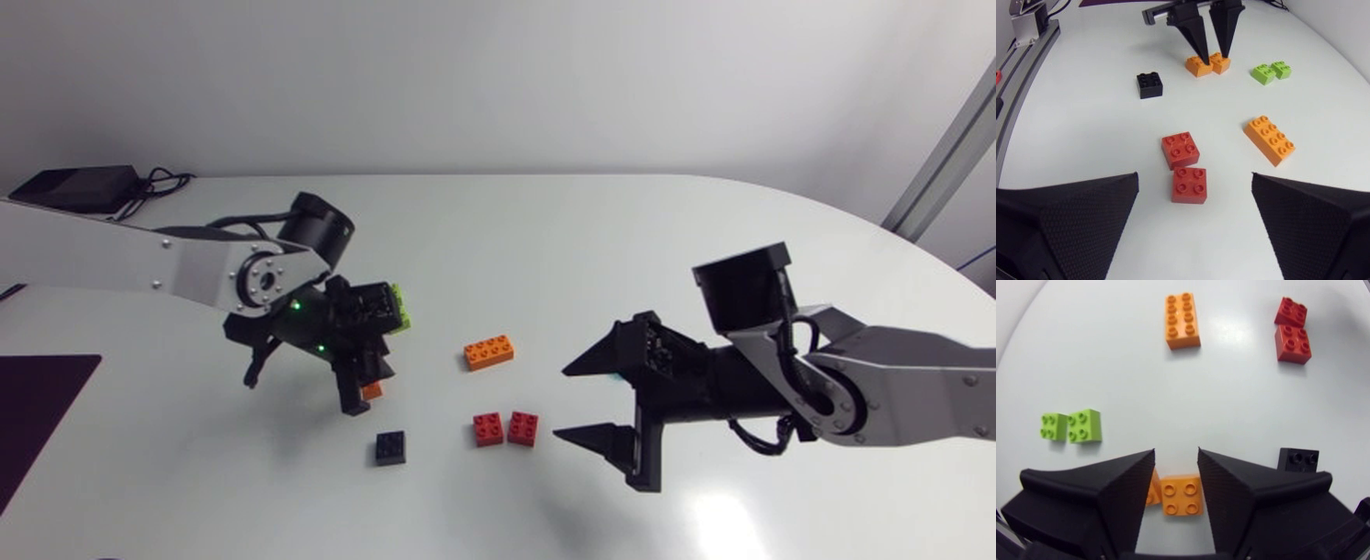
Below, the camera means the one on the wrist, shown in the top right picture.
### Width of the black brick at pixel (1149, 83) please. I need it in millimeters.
31

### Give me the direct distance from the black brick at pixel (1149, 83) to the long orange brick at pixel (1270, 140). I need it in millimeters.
171

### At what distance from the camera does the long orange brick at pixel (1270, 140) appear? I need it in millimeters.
243

